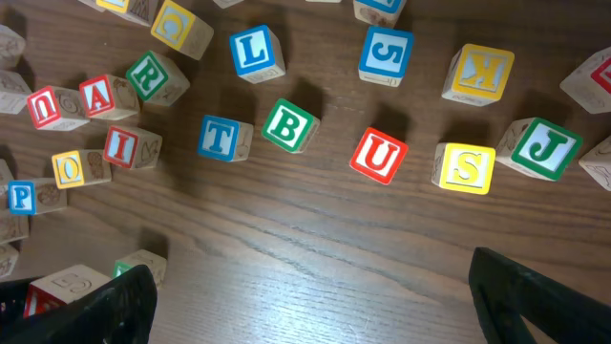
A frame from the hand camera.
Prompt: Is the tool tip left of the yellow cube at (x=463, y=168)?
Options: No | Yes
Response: Yes

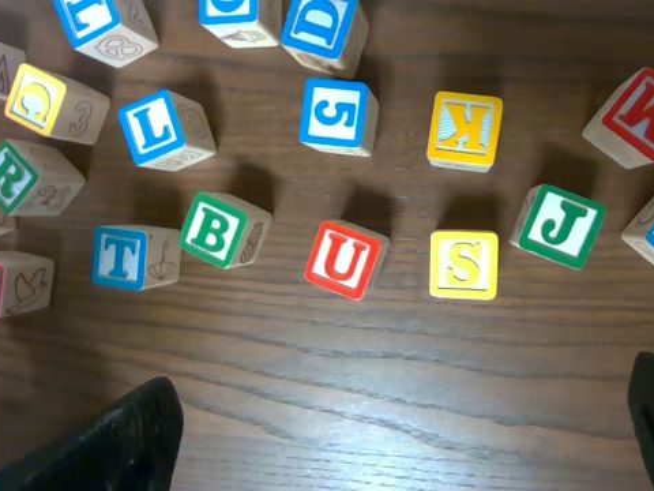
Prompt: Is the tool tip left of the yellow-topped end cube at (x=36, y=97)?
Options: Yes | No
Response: No

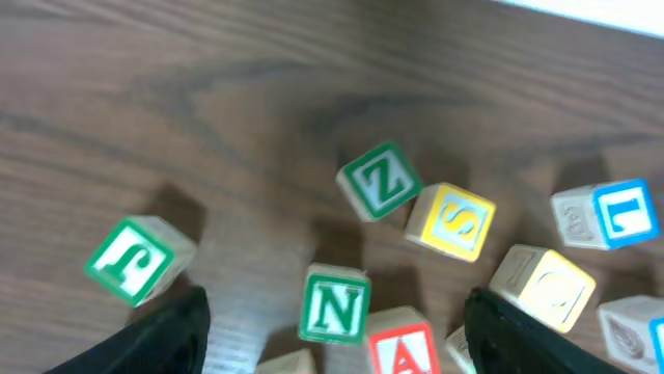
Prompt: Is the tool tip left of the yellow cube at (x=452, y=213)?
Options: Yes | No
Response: Yes

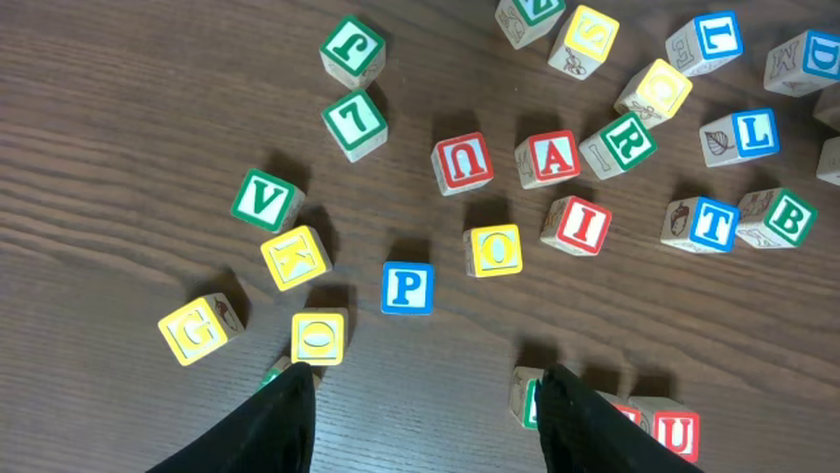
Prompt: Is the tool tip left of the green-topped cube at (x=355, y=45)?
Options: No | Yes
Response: No

